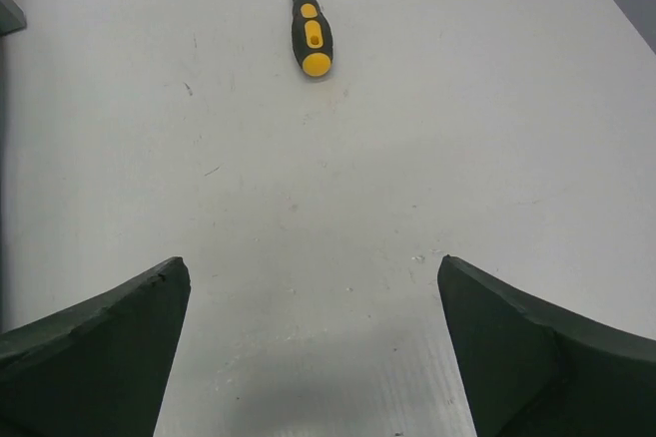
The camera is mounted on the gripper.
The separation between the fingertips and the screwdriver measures 17.5 centimetres.
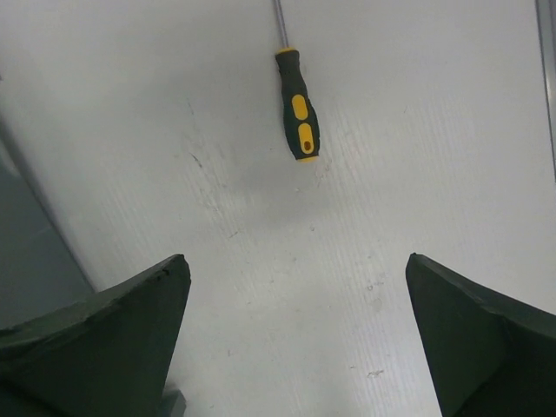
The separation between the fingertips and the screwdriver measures 16.5 centimetres.
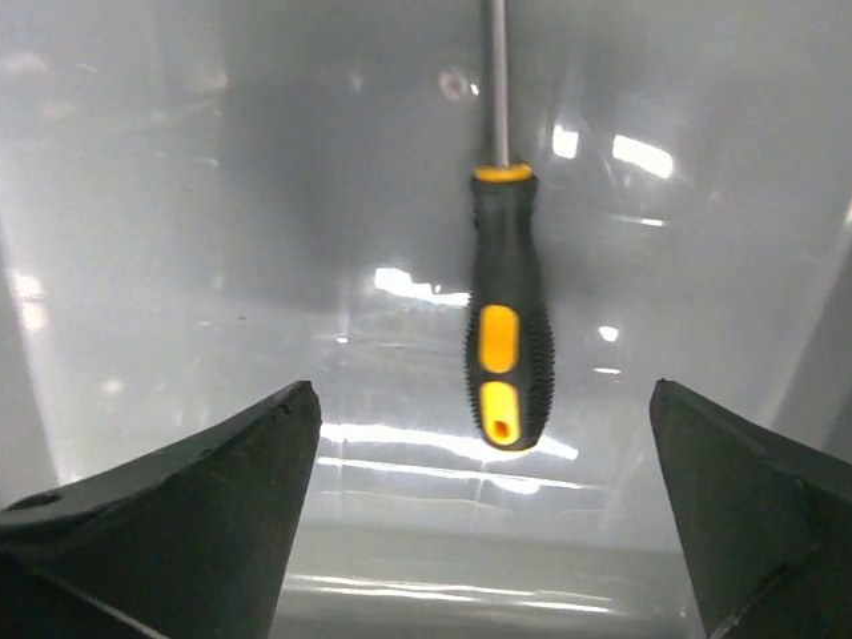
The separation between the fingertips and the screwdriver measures 2.2 centimetres.
